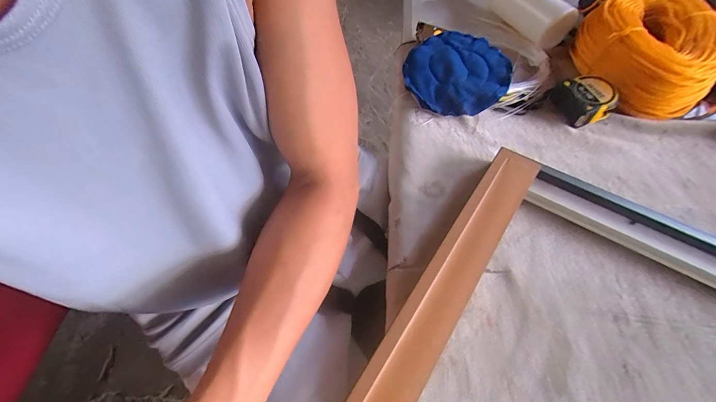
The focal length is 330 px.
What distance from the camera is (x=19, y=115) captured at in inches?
6.14

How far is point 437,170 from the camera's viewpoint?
428 millimetres

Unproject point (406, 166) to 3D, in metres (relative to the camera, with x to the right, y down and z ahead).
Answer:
(0.063, -0.046, 0.435)

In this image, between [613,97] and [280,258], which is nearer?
[280,258]

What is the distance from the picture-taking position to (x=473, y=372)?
300 mm

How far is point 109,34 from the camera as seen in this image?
0.152 meters

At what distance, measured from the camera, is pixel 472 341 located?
0.315m

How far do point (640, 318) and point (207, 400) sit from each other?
0.385 meters

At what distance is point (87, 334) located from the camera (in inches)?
39.36

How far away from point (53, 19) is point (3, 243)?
0.131 m

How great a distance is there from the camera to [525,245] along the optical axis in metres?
0.369

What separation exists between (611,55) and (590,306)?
35.0 cm

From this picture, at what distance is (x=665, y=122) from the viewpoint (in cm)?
45.7

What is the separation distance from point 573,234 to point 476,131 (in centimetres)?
18.3

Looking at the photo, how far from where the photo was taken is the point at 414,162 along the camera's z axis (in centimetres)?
43.8

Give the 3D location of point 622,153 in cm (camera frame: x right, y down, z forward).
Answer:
(35.2, -6.3, 44.2)

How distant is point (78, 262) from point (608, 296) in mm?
456

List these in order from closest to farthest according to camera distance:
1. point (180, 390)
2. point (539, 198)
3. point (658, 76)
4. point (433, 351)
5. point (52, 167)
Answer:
1. point (52, 167)
2. point (433, 351)
3. point (539, 198)
4. point (658, 76)
5. point (180, 390)

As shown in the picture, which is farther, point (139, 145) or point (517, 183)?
point (517, 183)

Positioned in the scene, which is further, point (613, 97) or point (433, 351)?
point (613, 97)

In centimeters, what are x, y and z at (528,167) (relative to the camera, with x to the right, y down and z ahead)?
(20.3, -4.0, 39.5)

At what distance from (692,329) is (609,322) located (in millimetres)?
72

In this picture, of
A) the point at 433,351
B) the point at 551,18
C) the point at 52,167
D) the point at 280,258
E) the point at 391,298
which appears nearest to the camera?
the point at 52,167
